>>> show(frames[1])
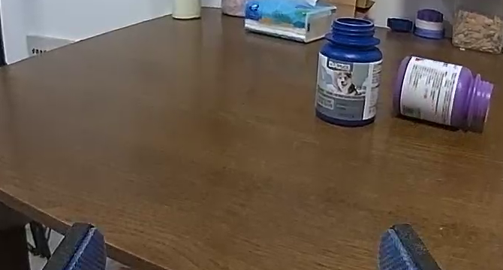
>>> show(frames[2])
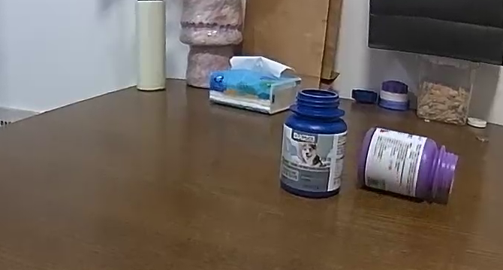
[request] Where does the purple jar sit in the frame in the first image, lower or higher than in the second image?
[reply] Higher
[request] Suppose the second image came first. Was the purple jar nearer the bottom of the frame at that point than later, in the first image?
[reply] Yes
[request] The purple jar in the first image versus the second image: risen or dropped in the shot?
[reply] Risen
